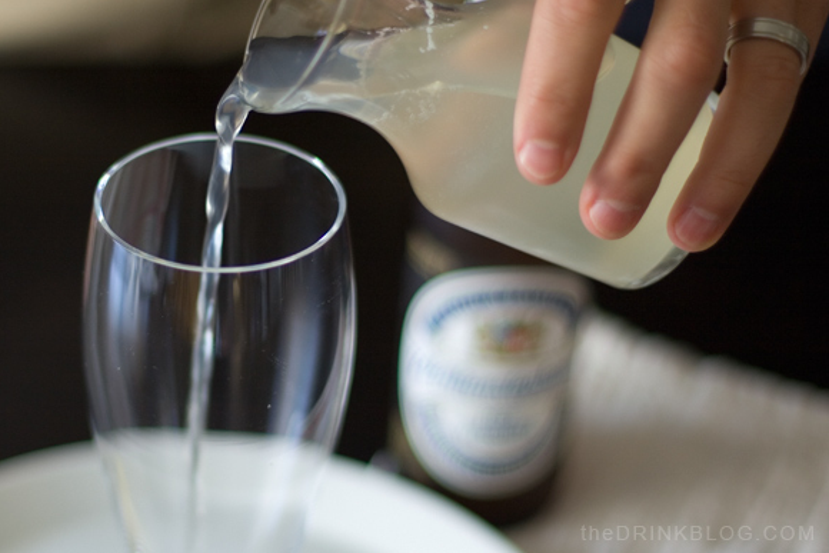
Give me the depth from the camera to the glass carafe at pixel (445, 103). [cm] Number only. 41.6
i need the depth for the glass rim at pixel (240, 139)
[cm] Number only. 44.5
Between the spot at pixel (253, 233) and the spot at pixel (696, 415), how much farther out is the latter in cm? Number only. 12.2
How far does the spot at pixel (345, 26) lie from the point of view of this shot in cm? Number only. 39.2
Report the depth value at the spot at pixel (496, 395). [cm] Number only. 50.7
